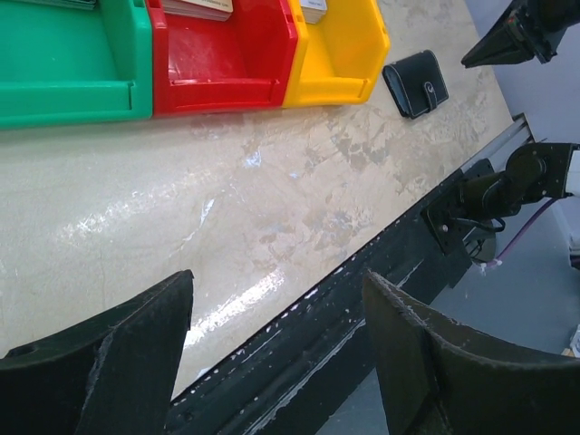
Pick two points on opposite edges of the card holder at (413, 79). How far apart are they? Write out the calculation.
True size ≈ 7.9 cm
Edges: (405, 58), (429, 111)
Size in pixels = √((429 - 405)² + (111 - 58)²) = 58 px
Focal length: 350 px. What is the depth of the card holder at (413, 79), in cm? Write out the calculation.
Distance = focal length × true size / size in pixels = 350 × 7.9 / 58 = 47.7 cm
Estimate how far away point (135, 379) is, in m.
0.093
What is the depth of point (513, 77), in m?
0.648
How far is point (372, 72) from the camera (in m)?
0.379
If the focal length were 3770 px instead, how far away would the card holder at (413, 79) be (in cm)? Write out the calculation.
Distance = focal length × true size / size in pixels = 3770 × 7.9 / 58 = 513.5 cm
